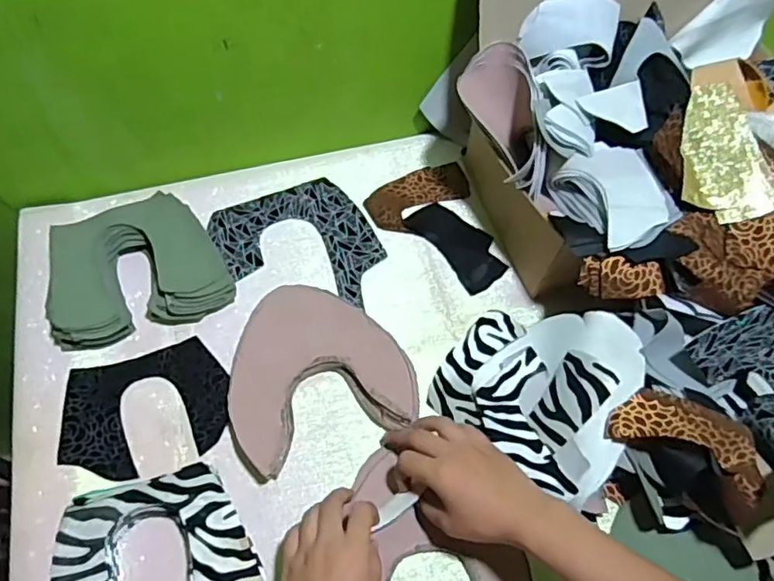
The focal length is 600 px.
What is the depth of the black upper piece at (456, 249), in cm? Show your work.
Opposite edges: (423, 206), (495, 281)
True size ≈ 11.4 cm
Apparent size = √((495 − 423)² + (281 − 206)²) = 104 px
Distance = focal length × true size ÷ apparent size = 600 × 11.4 ÷ 104 = 65.8 cm
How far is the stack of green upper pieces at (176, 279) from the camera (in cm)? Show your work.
Opposite edges: (46, 316), (223, 258)
True size ≈ 19.1 cm
Apparent size = √((223 − 46)² + (316 − 258)²) = 186 px
Distance = focal length × true size ÷ apparent size = 600 × 19.1 ÷ 186 = 61.6 cm
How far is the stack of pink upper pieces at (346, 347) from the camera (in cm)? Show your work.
Opposite edges: (231, 430), (410, 359)
True size ≈ 18.7 cm
Apparent size = √((410 − 231)² + (430 − 359)²) = 193 px
Distance = focal length × true size ÷ apparent size = 600 × 18.7 ÷ 193 = 58.1 cm
